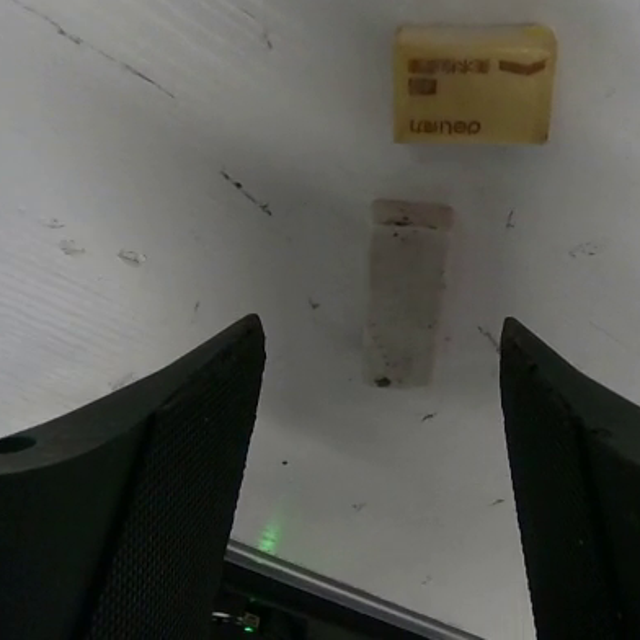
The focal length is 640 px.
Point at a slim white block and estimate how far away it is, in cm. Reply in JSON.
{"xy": [412, 289], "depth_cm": 16.1}
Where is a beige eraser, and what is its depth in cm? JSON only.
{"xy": [474, 84], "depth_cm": 12.6}
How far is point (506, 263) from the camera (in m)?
0.17
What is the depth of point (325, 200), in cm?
15.8
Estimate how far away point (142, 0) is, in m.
0.13
